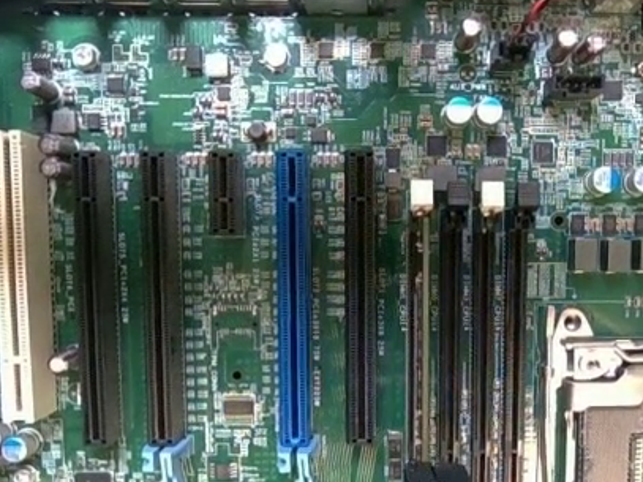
Query: Estimate the camera's range to the point at (98, 387).
A) 0.13 metres
B) 0.20 metres
C) 0.08 metres
Result: B
Query: What distance separates the point at (375, 160) from the point at (98, 387)?
A) 0.11 metres
B) 0.19 metres
Result: A
Query: i need the depth for the point at (428, 397)
A) 0.19 metres
B) 0.09 metres
Result: A
Query: Give the depth of the point at (84, 348) relative to the camera.
A) 0.09 metres
B) 0.20 metres
Result: B
Query: depth of the point at (375, 160)
A) 1.55 metres
B) 0.39 metres
C) 0.78 metres
D) 0.20 metres
Result: D
Query: Please tell me the depth of the point at (275, 182) as seen from the camera.
A) 0.20 metres
B) 0.02 metres
C) 0.09 metres
D) 0.04 metres
Result: A
Query: What's the z-distance of the point at (147, 427) from the camera?
A) 0.12 metres
B) 0.20 metres
C) 0.07 metres
Result: B
Query: Find the depth of the point at (492, 253).
A) 0.11 metres
B) 0.19 metres
Result: B
